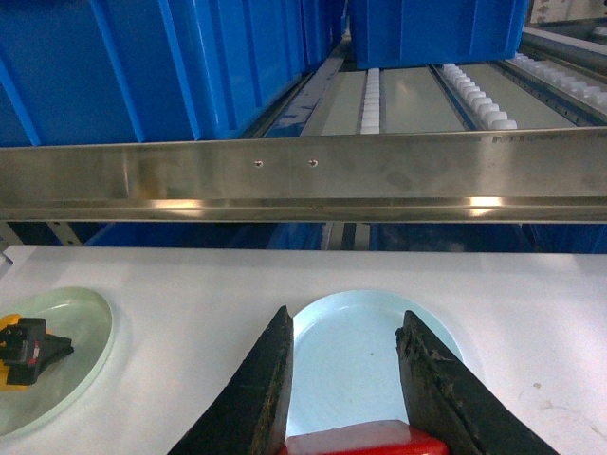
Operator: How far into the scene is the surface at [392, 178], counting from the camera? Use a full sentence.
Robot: The photo places the surface at [392, 178] at a depth of 37.1 cm.
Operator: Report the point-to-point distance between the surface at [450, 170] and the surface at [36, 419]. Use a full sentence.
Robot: Measured in 3D, the distance from the surface at [450, 170] to the surface at [36, 419] is 45.3 cm.
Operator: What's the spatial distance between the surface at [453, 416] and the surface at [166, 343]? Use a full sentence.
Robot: The surface at [453, 416] and the surface at [166, 343] sit about 40.7 cm from each other.
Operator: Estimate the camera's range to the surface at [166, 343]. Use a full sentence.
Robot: From the viewpoint of this photo, the surface at [166, 343] is 42.1 cm away.
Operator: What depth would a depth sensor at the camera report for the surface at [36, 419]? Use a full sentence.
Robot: The distance from the camera to the surface at [36, 419] comes out to 35.1 cm.
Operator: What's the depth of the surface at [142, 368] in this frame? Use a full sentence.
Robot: From the lens, the surface at [142, 368] is about 40.1 cm away.
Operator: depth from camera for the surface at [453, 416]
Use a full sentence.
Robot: Relative to the camera, the surface at [453, 416] sits at a depth of 6.7 cm.
